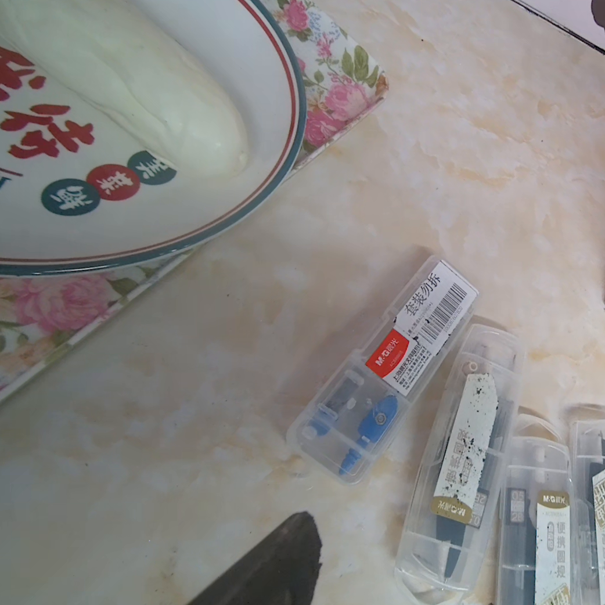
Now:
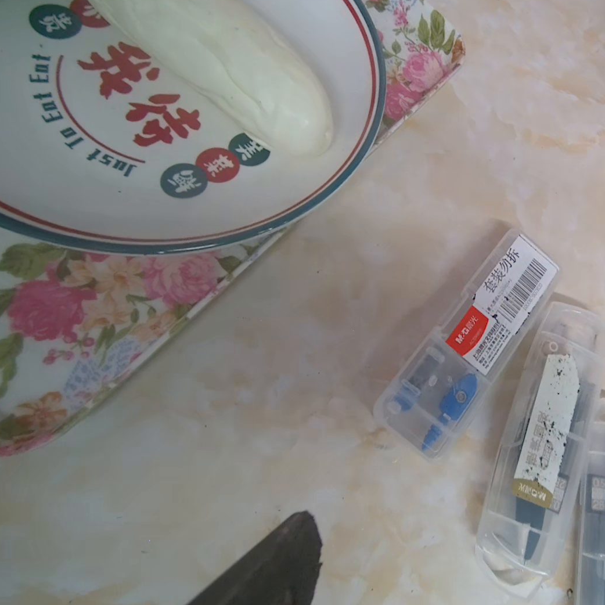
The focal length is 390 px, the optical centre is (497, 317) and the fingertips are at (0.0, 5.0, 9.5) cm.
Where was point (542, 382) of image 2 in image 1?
[462, 401]
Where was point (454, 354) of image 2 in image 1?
[374, 377]
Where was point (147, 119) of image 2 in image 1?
[28, 130]
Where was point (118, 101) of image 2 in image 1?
out of view
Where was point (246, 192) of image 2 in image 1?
[146, 212]
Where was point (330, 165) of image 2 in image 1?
[244, 187]
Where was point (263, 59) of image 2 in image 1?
[171, 79]
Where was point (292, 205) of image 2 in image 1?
[200, 227]
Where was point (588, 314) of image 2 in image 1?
[507, 335]
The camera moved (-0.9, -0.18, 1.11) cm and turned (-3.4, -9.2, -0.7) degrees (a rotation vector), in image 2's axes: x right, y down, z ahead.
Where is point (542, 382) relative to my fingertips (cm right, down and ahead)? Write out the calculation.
In image 1: (462, 401)
Lens distortion: small
Without the rotation = (462, 401) rotated by (3.4, 9.2, 0.7) degrees = (524, 377)
Disparity in x = 524 - 542 = -18 px
Pixels from centre = 524 - 497 = 27 px
Depth = (focal length * move right - pixels from centre * move ahead) / disparity = (390 * (-0.9) - 27 * 1.11) / (-18) = (-351 - 29.97) / (-18) = -380.97 / (-18) = 21.2 cm
Right of the camera: about 2.4 cm
Down from the camera: about 3.3 cm
Offset = (right, down, depth) - fingertips = (2.4, 3.3, 21.2) - (0.0, 5.0, 9.5) = (2.4, -1.7, 11.7) cm
Would closing now pinch that exact spot? no
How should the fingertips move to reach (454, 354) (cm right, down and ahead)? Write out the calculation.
In image 1: (374, 377)
Lens distortion: small
Without the rotation = (374, 377) rotated by (3.4, 9.2, 0.7) degrees = (440, 351)
Disparity in x = 440 - 454 = -14 px
Pixels from centre = 440 - 497 = -57 px
Depth = (focal length * move right - pixels from centre * move ahead) / disparity = (390 * (-0.9) - (-57) * 1.11) / (-14) = (-351 - (-63.27)) / (-14) = -287.73 / (-14) = 20.6 cm
Right of the camera = (x - centre x) * depth / focal length = (454 - 497) * 20.6 / 390 = -2.3 cm
Down from the camera = (y - centre y) * depth / focal length = (354 - 317) * 20.6 / 390 = 2.0 cm
Offset = (right, down, depth) - fingertips = (-2.3, 2.0, 20.6) - (0.0, 5.0, 9.5) = (-2.3, -3.0, 11.1) cm
Would closing now pinch that exact spot? no
